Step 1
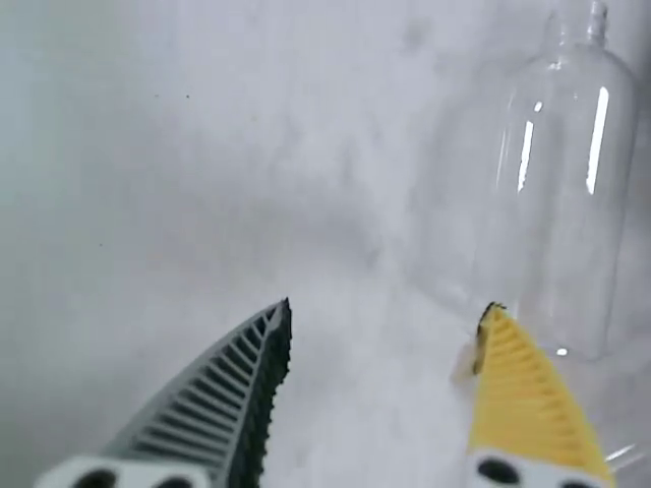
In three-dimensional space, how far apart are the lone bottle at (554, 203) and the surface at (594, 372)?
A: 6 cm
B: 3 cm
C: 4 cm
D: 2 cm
A: 6 cm
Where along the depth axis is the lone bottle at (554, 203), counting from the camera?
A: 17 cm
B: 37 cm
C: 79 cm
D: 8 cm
A: 17 cm
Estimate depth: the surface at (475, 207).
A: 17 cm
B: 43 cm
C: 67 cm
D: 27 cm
A: 17 cm
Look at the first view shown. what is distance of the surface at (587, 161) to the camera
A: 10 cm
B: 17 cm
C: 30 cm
B: 17 cm
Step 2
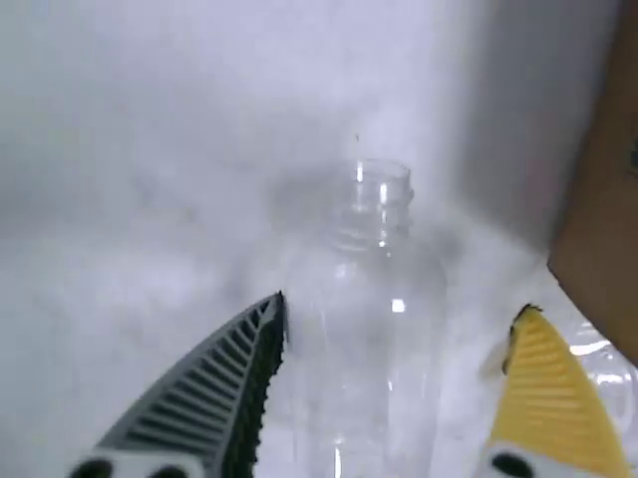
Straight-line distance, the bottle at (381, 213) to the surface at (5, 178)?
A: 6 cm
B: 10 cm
B: 10 cm
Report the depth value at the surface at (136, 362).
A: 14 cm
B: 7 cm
A: 14 cm
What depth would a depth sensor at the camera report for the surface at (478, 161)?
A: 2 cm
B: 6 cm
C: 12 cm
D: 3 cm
C: 12 cm
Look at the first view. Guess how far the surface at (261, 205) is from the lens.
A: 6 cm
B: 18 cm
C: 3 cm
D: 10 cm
B: 18 cm
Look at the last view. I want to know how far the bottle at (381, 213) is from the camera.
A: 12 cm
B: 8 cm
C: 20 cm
A: 12 cm
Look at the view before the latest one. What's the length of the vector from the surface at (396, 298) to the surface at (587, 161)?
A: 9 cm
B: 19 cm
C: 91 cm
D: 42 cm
A: 9 cm
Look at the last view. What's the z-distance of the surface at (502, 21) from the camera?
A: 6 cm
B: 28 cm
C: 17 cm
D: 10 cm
D: 10 cm
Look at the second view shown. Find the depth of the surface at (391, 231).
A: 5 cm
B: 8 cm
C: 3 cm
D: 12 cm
D: 12 cm
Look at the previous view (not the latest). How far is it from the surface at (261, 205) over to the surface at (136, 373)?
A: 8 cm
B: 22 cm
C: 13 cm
A: 8 cm
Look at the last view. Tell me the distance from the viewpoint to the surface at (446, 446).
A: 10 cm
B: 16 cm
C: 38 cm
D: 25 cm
B: 16 cm
